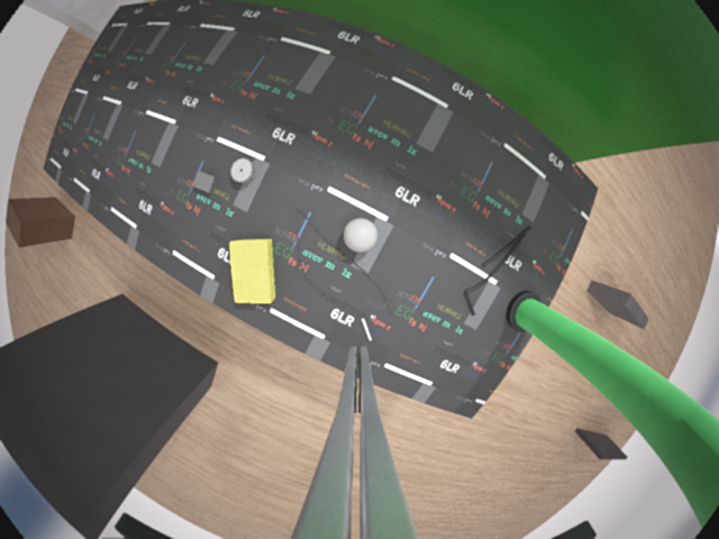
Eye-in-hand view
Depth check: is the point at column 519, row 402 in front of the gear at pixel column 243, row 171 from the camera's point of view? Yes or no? no
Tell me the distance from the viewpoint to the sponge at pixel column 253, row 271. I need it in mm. 449mm
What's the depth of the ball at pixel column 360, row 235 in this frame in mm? 418mm
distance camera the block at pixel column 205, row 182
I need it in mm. 437mm
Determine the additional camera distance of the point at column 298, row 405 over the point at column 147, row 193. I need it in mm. 1006mm
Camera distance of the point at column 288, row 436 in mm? 1513mm
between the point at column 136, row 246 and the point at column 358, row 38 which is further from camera the point at column 136, row 246
